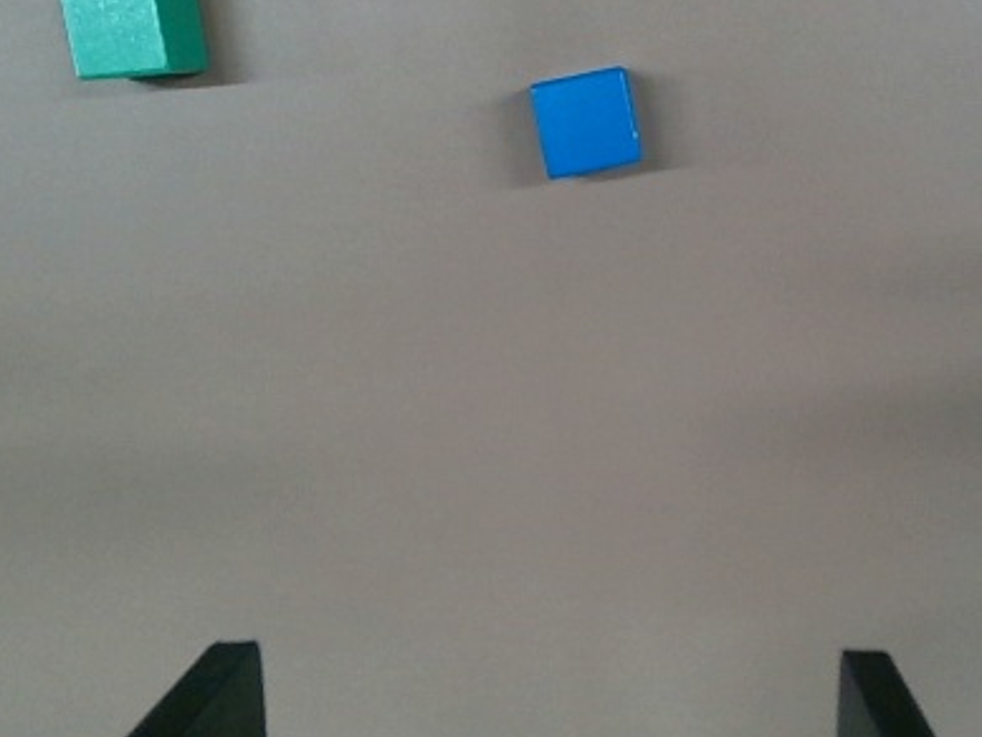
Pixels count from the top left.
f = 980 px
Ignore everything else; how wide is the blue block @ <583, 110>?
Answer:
about 4.8 cm
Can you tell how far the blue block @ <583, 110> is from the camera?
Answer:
about 48.9 cm
